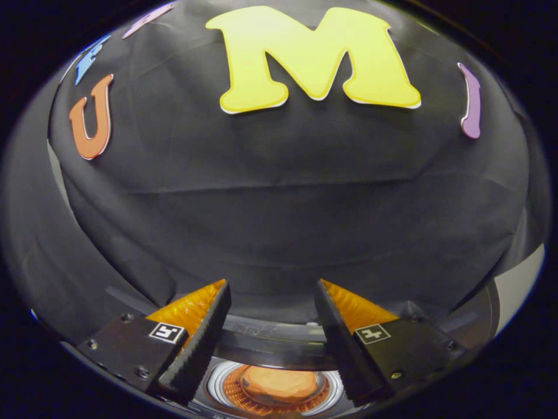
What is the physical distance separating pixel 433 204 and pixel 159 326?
1.915ft

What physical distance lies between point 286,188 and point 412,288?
30.42 inches

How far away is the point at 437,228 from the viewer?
0.44 metres

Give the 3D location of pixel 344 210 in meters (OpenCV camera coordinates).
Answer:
(0.151, 0.001, 0.424)

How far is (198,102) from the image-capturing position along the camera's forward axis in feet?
0.94

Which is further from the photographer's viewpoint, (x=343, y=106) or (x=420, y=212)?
(x=420, y=212)

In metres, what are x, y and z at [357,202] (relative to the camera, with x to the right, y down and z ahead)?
(0.177, -0.020, 0.407)

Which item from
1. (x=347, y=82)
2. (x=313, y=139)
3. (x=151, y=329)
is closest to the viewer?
(x=151, y=329)

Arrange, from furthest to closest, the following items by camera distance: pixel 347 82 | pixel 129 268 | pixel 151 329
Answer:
1. pixel 129 268
2. pixel 347 82
3. pixel 151 329

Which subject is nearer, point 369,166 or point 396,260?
point 369,166

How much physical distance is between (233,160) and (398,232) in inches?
18.66

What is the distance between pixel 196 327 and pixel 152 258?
0.82 metres

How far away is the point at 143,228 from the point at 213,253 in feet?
0.94

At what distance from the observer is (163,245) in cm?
60.7

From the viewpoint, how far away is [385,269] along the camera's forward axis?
56.5cm

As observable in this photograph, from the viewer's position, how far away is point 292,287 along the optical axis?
67.5 centimetres

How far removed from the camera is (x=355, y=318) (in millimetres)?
86

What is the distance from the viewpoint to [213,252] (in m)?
0.59

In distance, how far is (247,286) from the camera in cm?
70.4

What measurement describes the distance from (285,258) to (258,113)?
45.3cm

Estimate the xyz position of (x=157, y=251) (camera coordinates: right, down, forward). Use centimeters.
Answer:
(-49.4, 19.1, 64.2)

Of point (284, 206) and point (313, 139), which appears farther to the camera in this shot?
point (284, 206)

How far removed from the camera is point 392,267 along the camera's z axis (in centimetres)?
55.8
